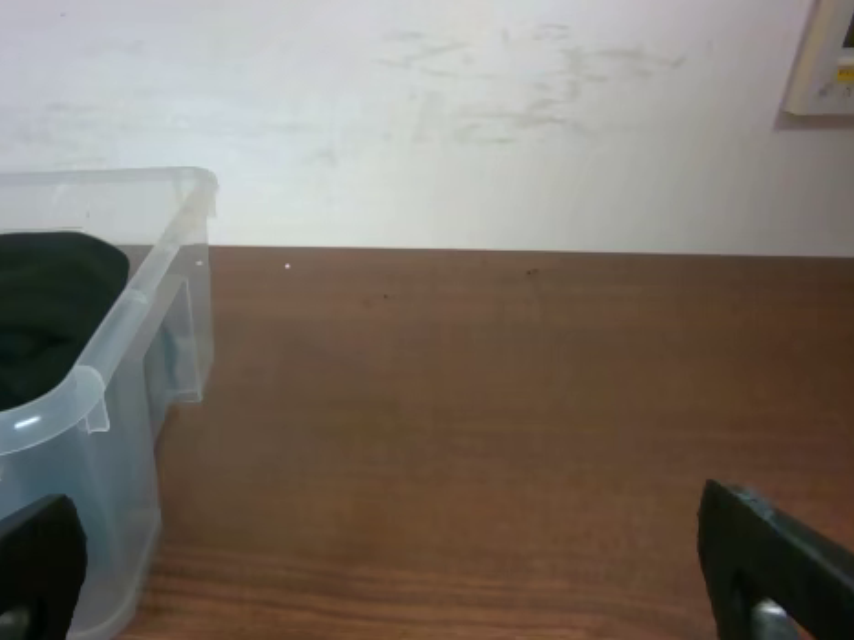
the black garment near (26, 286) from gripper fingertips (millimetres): 271
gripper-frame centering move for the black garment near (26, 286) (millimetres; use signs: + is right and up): -173, -43
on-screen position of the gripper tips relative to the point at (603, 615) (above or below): above
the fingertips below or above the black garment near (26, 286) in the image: below
